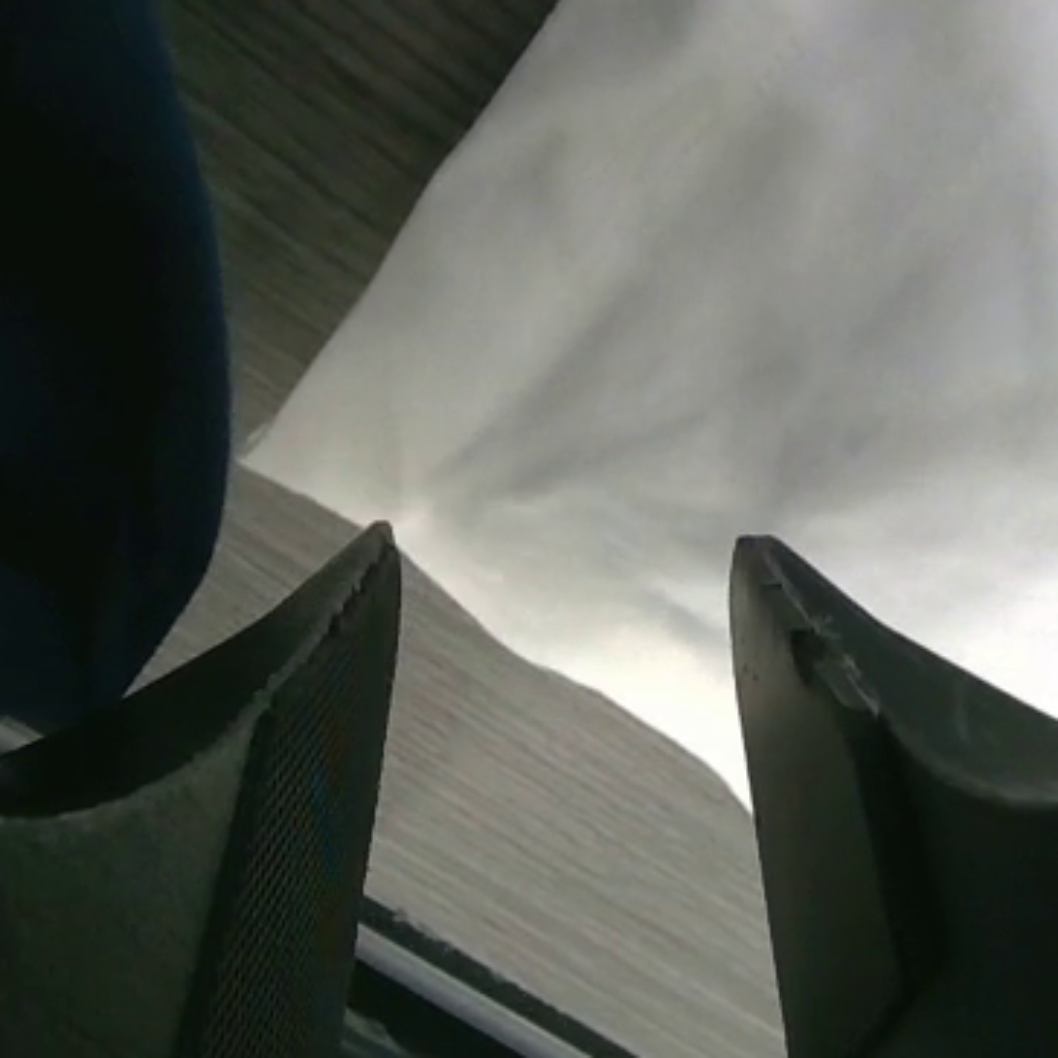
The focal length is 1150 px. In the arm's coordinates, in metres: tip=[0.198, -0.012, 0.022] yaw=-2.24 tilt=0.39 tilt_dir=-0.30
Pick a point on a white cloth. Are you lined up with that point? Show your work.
White cloth: at (992, 202)
Spot straight below the gripper: (587, 501)
Gap right in the picture ≈ 0.047 m
Gap up in the picture ≈ 0.047 m
Picture right, in the arm's axes = (cos(yaw), sin(yaw)) = (cos(-2.24), sin(-2.24)) = (-0.620, -0.784)
Picture up, in the arm's axes = (-sin(yaw), cos(yaw)) = (0.784, -0.620)
Move = gap right · picture right + gap up · picture up = 0.047 · (-0.620, -0.784) + 0.047 · (0.784, -0.620) = (0.008, -0.066) m
Target = tip + move = (0.198, -0.012) + (0.008, -0.066) = (0.206, -0.078) m
Length of the move = √(0.008² + (-0.066)²) = 0.066 m
Lined up (within 0.02 m)? 0.066 ≥ 0.02, so no
